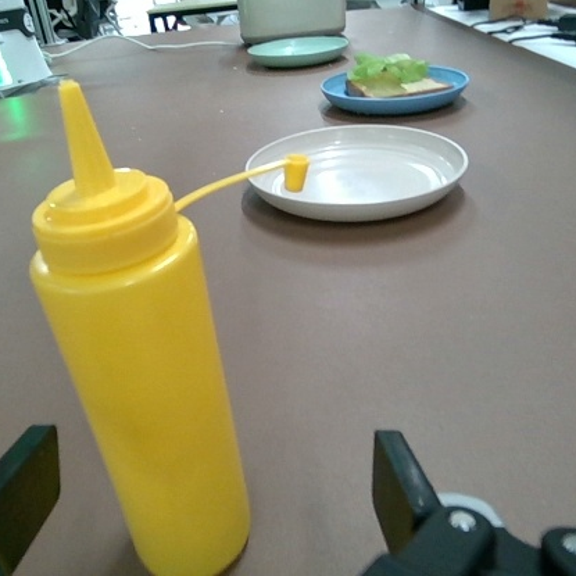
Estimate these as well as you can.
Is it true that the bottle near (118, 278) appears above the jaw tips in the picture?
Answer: Yes
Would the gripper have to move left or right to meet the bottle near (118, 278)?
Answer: Left
